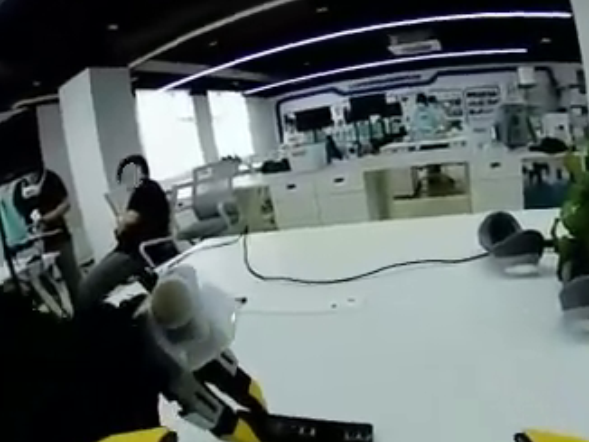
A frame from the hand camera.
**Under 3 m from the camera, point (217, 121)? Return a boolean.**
false

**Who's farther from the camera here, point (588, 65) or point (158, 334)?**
point (588, 65)

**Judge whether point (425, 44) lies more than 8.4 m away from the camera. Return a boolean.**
false

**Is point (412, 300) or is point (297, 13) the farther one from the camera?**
point (297, 13)

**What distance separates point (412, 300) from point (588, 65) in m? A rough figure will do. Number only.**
2.7

